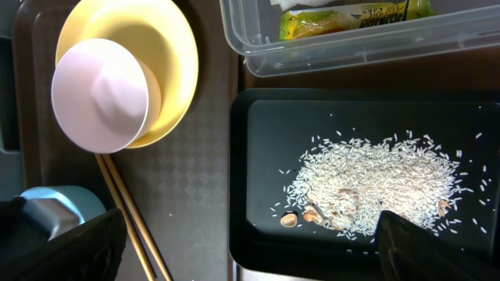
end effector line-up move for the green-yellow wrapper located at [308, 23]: Right by 56 mm; up by 72 mm
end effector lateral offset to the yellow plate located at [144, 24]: Left by 122 mm
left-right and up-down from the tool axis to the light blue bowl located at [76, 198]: Left by 203 mm; down by 116 mm
